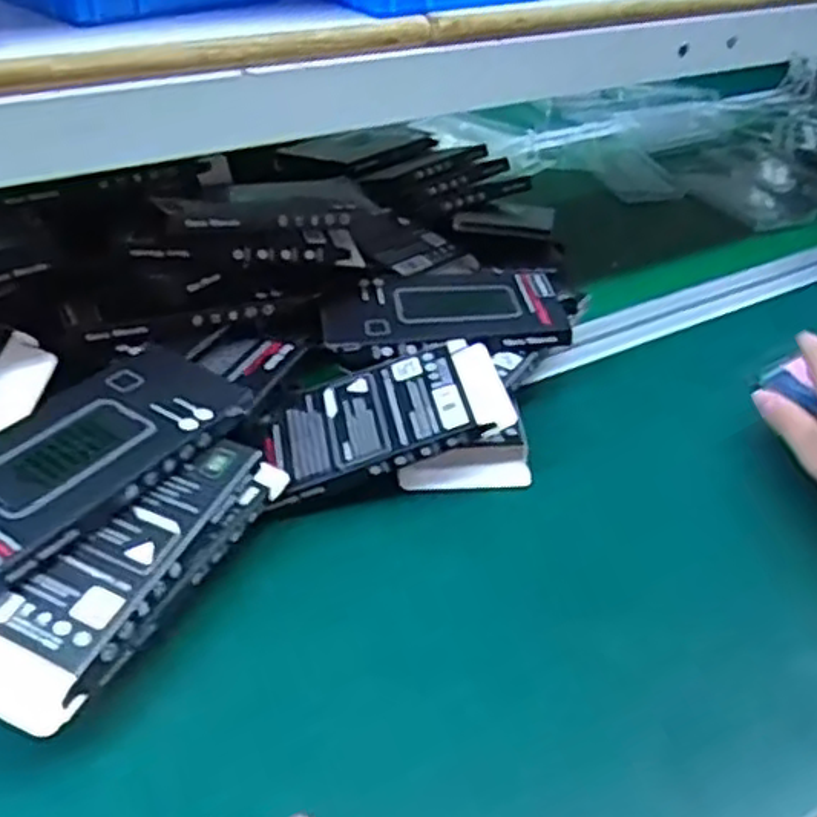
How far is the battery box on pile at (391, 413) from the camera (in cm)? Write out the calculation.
Endpoints: (267, 462), (500, 376)
Actual size ≈ 14.1 cm
Apparent size = √((500 − 267)² + (462 − 376)²) = 248 px
Focal length ≈ 880 px
Depth = focal length × actual size ÷ apparent size = 880 × 14.1 ÷ 248 = 50.0 cm
